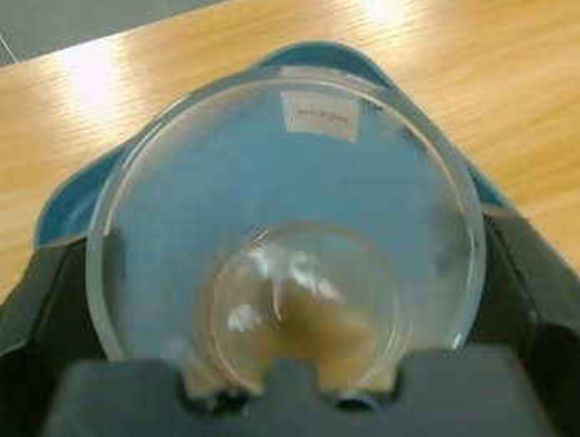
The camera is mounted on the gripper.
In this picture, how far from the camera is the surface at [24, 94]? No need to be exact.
25 cm
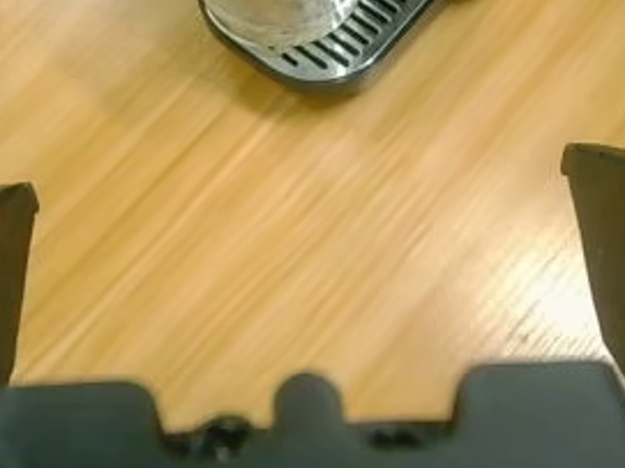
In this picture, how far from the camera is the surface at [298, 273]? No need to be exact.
26 cm
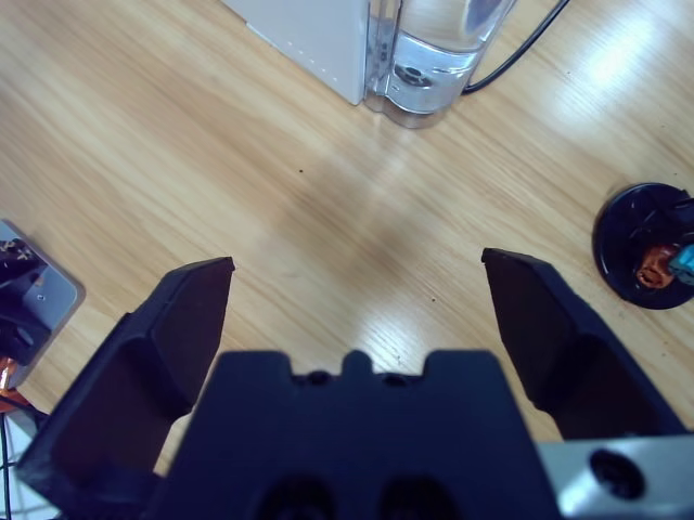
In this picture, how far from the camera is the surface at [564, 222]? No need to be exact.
28 cm
